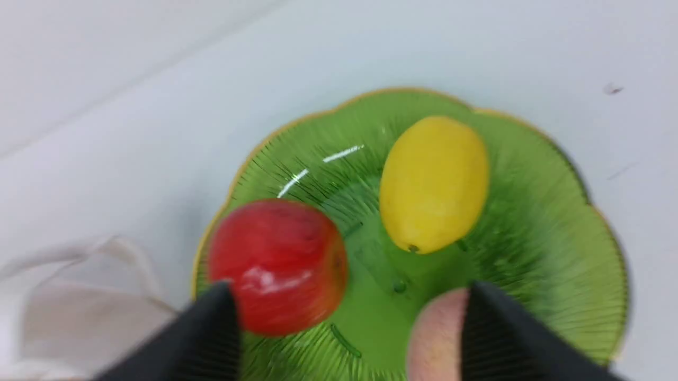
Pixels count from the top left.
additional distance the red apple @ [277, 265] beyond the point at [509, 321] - 0.150 m
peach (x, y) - [437, 333]
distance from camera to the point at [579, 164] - 0.358 m
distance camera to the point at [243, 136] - 0.384 m
